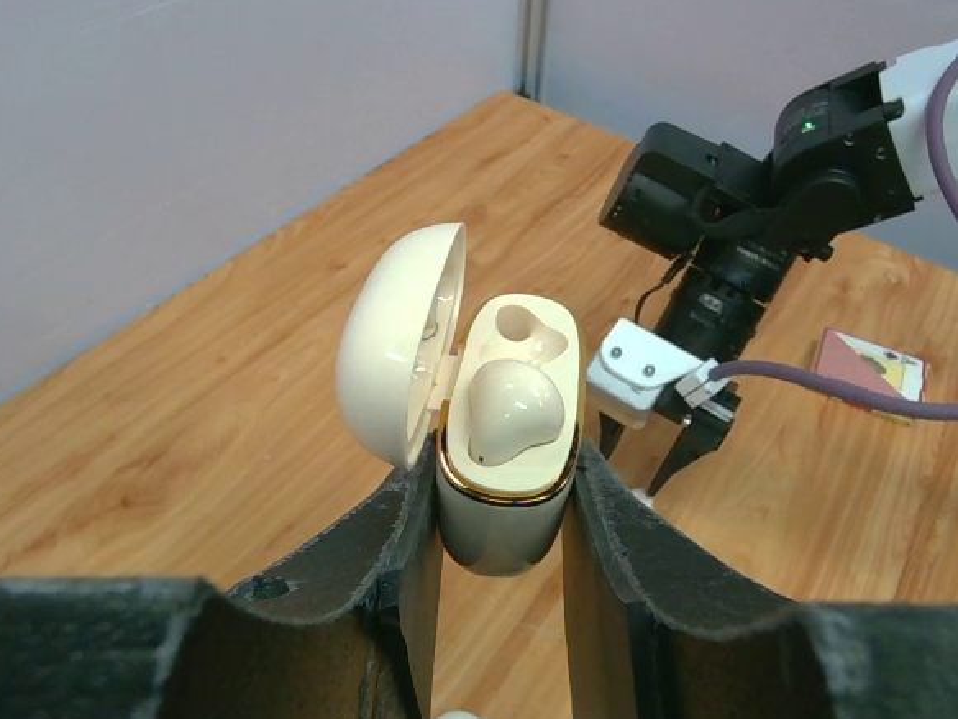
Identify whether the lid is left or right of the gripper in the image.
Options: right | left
left

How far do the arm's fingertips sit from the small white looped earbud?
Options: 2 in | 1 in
2 in

